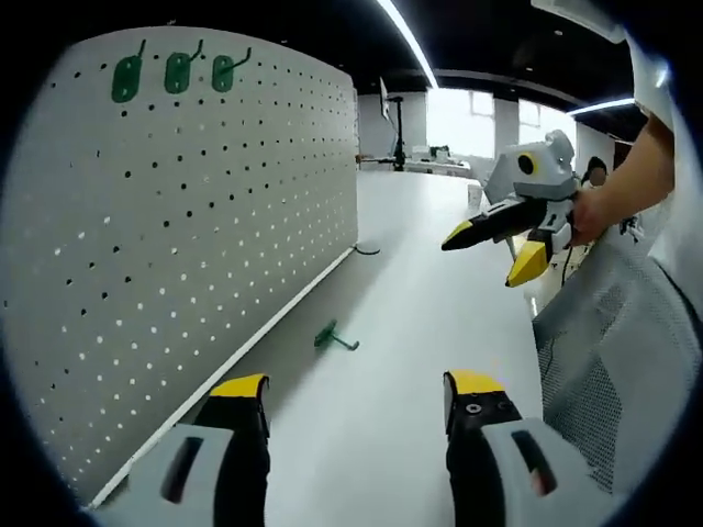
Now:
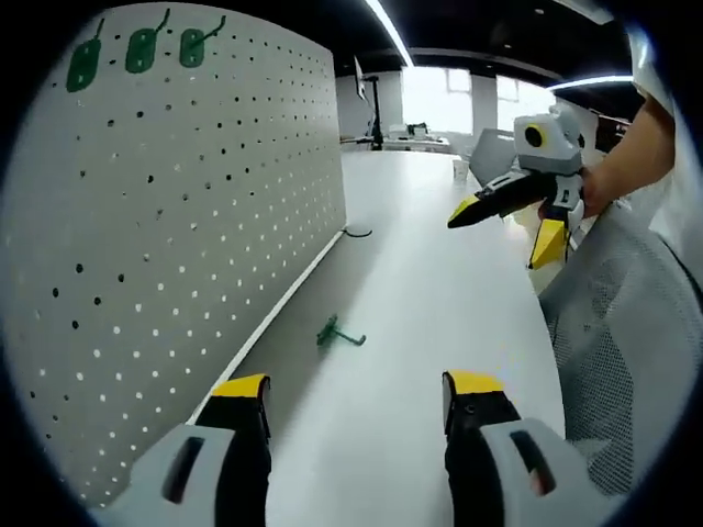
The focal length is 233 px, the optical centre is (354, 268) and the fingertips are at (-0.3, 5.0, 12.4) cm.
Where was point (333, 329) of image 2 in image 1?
[331, 334]
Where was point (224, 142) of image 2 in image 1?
[248, 159]
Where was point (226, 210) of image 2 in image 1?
[246, 219]
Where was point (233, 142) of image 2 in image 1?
[256, 160]
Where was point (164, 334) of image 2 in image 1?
[162, 331]
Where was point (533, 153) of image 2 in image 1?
[525, 180]
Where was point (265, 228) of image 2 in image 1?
[279, 238]
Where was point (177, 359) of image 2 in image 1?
[171, 355]
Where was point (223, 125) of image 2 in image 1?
[248, 145]
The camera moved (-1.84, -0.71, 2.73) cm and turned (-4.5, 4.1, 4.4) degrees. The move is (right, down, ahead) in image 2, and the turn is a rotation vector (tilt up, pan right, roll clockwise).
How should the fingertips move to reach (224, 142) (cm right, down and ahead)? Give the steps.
In image 1: (248, 159)
Lens distortion: too large to triangulate
Depth by eye ≈ 16.5 cm
Right of the camera ≈ -11.8 cm
Down from the camera ≈ -11.5 cm
Offset = (right, down, depth) − fingertips = (-11.8, -11.5, 16.5) − (-0.3, 5.0, 12.4) = (-11.5, -16.5, 4.1) cm
Between the fingers? no
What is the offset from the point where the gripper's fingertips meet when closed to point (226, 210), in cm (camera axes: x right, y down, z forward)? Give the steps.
In image 1: (246, 219)
Lens distortion: too large to triangulate
Depth by eye ≈ 18.9 cm
Right of the camera ≈ -11.9 cm
Down from the camera ≈ -5.4 cm
Offset = (right, down, depth) − fingertips = (-11.9, -5.4, 18.9) − (-0.3, 5.0, 12.4) = (-11.6, -10.4, 6.5) cm
Between the fingers? no
